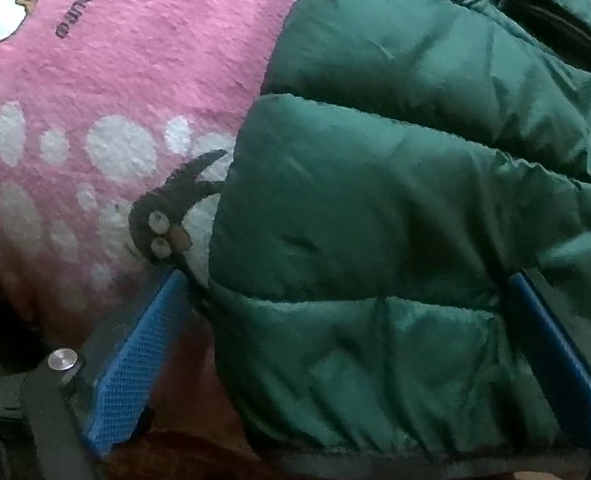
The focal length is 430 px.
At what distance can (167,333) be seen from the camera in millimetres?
102

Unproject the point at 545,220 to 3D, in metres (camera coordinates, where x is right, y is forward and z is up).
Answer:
(0.064, 0.099, 0.003)

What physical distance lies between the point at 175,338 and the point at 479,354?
0.08m

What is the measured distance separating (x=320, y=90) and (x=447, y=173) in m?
0.04

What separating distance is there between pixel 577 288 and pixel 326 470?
0.08 metres

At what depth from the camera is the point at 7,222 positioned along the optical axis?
106 mm

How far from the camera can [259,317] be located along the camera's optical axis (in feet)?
0.31

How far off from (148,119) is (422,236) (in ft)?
0.24

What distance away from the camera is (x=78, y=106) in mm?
100

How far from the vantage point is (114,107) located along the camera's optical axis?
102mm

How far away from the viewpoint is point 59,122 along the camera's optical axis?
0.10 meters

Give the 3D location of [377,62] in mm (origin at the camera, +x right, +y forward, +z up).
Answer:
(18, 91, 40)

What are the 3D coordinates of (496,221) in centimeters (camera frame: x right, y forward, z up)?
(4.9, 9.8, 0.3)

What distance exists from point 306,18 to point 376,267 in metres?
0.06

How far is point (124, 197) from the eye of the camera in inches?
4.21

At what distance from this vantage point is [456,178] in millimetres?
95

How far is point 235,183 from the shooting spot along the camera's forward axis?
0.10 meters

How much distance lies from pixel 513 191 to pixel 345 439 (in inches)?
2.95
